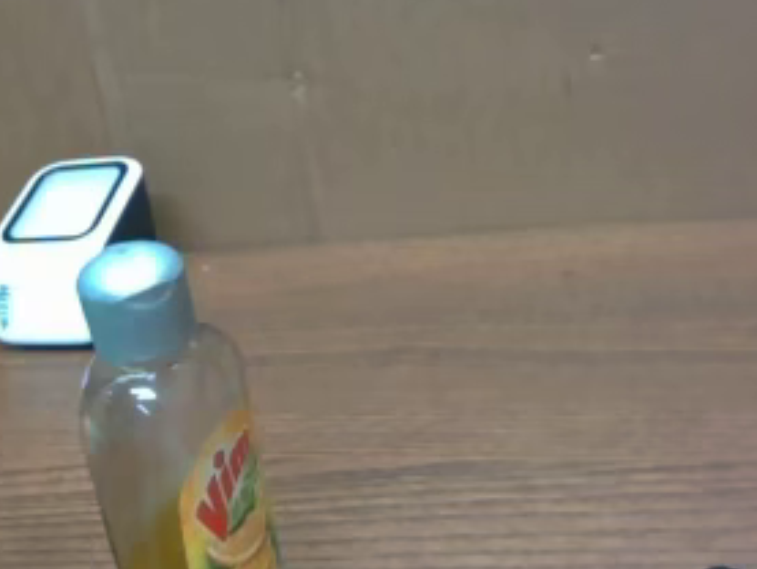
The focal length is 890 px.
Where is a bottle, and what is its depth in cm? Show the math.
Position in the image: (170, 450)
Endpoints: (101, 505), (258, 468)
Size in the image = sqrt((258 - 101)^2 + (505 - 468)^2) = 161 px
Real size ≈ 4.9 cm
Distance = focal length * real size / size in the image = 890 * 4.9 / 161 = 27.1 cm
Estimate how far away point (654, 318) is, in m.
0.48
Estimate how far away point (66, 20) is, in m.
0.63
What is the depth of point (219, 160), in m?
0.65
